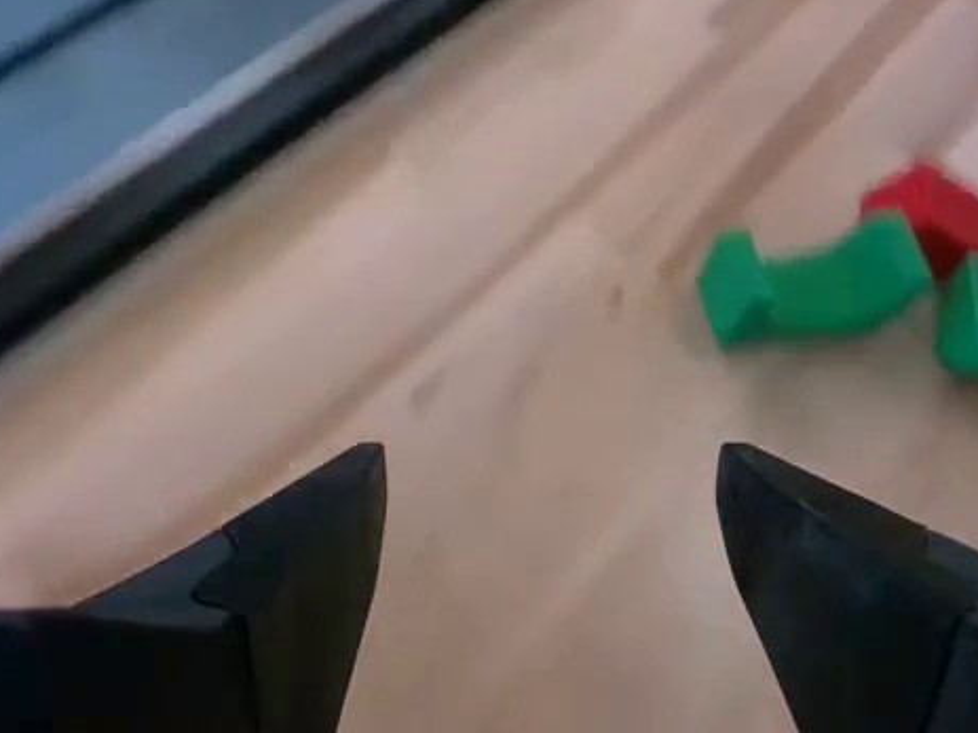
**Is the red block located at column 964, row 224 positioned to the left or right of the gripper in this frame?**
Right.

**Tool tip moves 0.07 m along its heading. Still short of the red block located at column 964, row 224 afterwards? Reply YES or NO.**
YES.

